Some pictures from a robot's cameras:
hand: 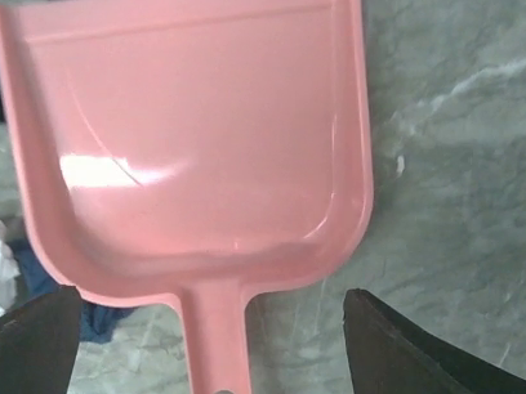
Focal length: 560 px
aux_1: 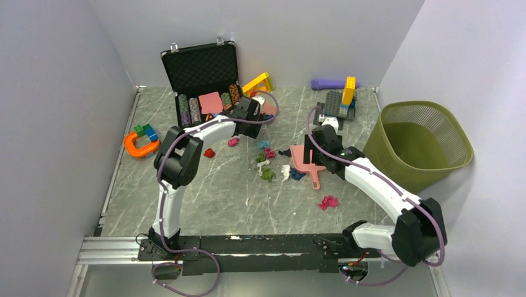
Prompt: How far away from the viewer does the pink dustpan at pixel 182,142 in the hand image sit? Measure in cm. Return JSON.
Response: {"answer_cm": 24.2}

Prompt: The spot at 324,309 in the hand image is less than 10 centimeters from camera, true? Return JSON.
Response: {"answer": false}

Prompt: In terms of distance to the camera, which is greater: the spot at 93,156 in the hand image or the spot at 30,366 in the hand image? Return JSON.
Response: {"answer": "spot at 93,156 in the hand image"}

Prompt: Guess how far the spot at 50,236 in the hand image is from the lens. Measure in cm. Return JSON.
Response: {"answer_cm": 22.5}

